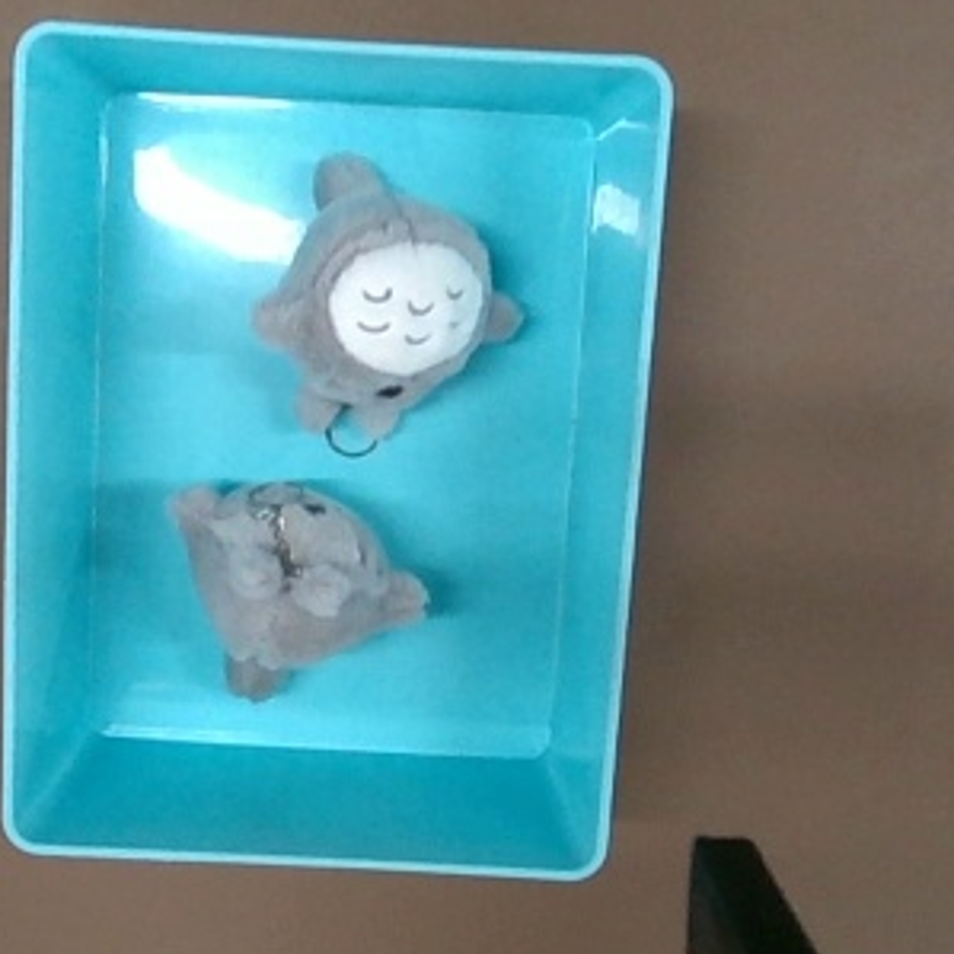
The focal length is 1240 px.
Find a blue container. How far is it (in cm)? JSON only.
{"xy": [451, 745], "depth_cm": 59.2}
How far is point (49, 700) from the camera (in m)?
0.524
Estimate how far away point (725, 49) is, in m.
0.548
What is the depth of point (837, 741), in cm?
59.4
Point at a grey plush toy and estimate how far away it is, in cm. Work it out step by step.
Position in the image: (298, 585)
Edge pixels: (201, 602), (379, 541)
Apparent size = √((379 - 201)² + (602 - 541)²) = 188 px
Real size ≈ 7.8 cm
Depth = focal length · real size / apparent size = 1240 · 7.8 / 188 = 51.4 cm
